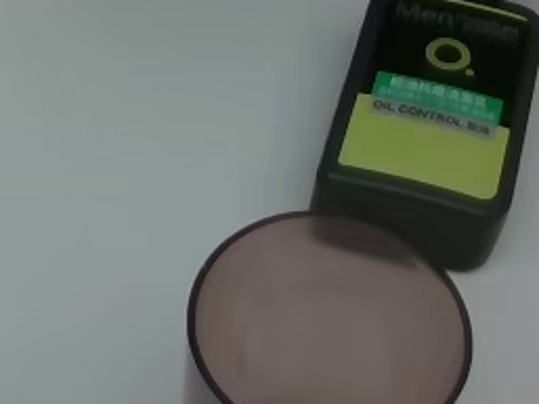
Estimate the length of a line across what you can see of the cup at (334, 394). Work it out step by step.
Real size ≈ 6.3 cm
Opposite edges: (188, 389), (456, 399)
Size in pixels = sqrt((456 - 188)^2 + (399 - 389)^2) = 268 px
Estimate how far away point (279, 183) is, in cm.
46.5
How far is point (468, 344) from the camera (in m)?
0.304
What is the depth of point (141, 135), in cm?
47.8
